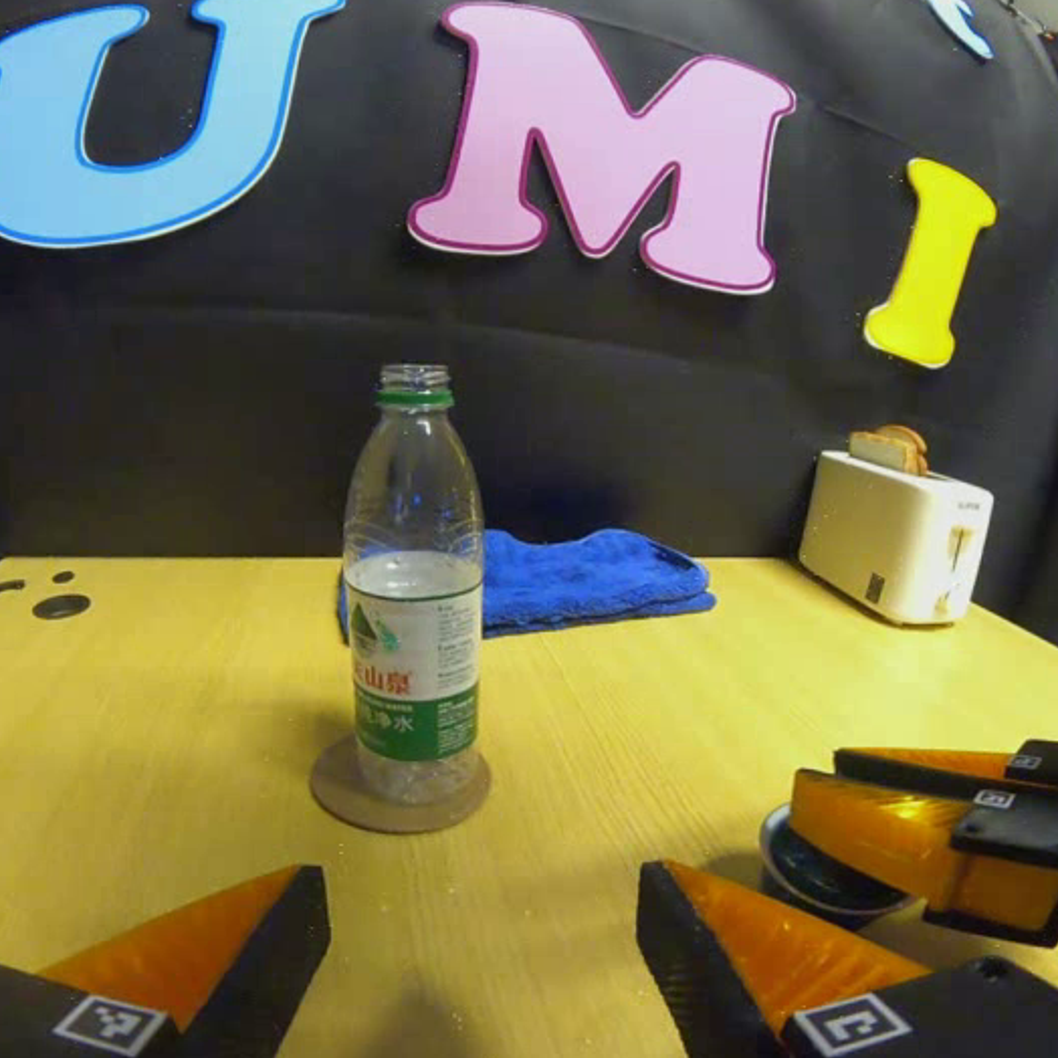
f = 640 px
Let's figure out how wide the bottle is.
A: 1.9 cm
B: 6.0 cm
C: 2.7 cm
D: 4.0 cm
B
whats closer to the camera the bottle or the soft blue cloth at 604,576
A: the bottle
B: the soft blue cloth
A
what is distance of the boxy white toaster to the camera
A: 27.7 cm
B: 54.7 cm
B
